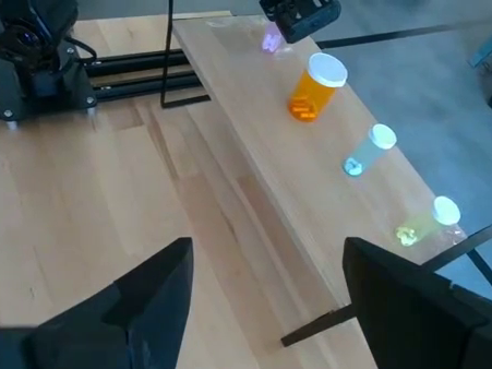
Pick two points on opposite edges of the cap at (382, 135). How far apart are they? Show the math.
Physical size ~ 2.8 cm
Edge pixels: (373, 126), (393, 146)
Apparent size = sqrt((393 - 373)**2 + (146 - 126)**2) = 28 px
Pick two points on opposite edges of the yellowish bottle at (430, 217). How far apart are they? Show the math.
Physical size ~ 6.6 cm
Edge pixels: (396, 235), (456, 205)
Apparent size = sqrt((456 - 396)**2 + (235 - 205)**2) = 67 px
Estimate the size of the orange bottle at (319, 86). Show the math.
Physical size ~ 7.6 cm
Edge pixels: (303, 120), (333, 57)
Apparent size = sqrt((333 - 303)**2 + (120 - 57)**2) = 70 px
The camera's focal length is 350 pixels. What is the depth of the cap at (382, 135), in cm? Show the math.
Distance from the camera = focal length * physical size / apparent size = 350 * 2.8 / 28 = 35.0 cm
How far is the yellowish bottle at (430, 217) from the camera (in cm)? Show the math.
Distance from the camera = focal length * physical size / apparent size = 350 * 6.6 / 67 = 34.5 cm
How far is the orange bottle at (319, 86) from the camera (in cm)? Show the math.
Distance from the camera = focal length * physical size / apparent size = 350 * 7.6 / 70 = 38.0 cm
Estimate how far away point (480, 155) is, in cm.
209.0
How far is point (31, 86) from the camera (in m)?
0.473
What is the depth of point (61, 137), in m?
0.494
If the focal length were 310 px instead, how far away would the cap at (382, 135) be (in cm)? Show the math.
Distance from the camera = focal length * physical size / apparent size = 310 * 2.8 / 28 = 31.0 cm
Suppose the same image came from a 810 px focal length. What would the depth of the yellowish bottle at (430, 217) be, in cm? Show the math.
Distance from the camera = focal length * physical size / apparent size = 810 * 6.6 / 67 = 79.8 cm
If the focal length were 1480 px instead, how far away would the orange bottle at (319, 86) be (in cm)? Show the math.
Distance from the camera = focal length * physical size / apparent size = 1480 * 7.6 / 70 = 160.7 cm
